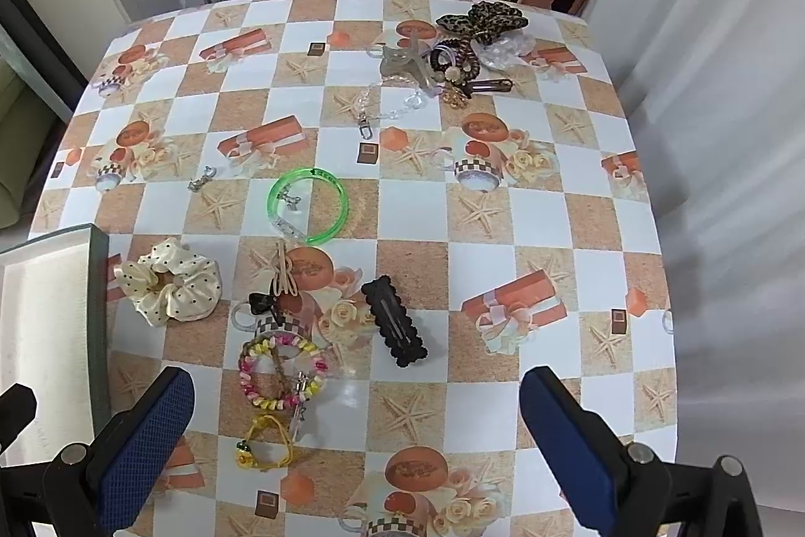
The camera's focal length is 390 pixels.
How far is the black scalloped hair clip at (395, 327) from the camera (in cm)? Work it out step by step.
Real span: about 7.8 cm
Endpoints: (372, 281), (413, 361)
Span in the image = sqrt((413 - 372)^2 + (361 - 281)^2) = 90 px
Distance from the camera = focal length * real span / span in the image = 390 * 7.8 / 90 = 33.8 cm
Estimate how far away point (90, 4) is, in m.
0.650
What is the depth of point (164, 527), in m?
0.275
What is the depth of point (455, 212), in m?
0.364
